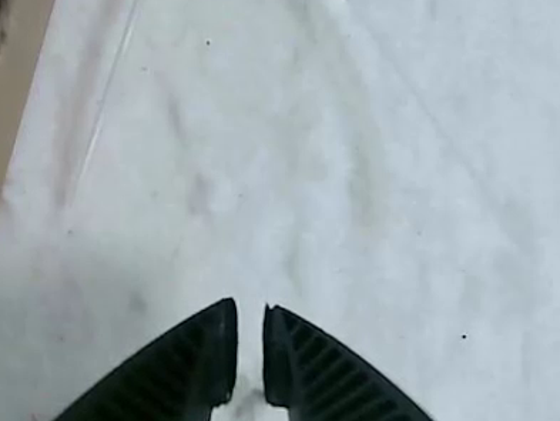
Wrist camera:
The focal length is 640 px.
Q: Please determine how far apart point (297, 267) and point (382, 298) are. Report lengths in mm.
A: Approx. 31 millimeters.
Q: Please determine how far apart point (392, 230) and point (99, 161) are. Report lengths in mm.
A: Approx. 98 millimeters.
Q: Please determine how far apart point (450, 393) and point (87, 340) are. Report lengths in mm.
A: Approx. 115 millimeters.
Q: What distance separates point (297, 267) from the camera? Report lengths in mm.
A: Approx. 205 millimeters.
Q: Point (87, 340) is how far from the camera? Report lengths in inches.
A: Approx. 7.1 inches.
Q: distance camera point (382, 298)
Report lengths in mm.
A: Approx. 210 millimeters.
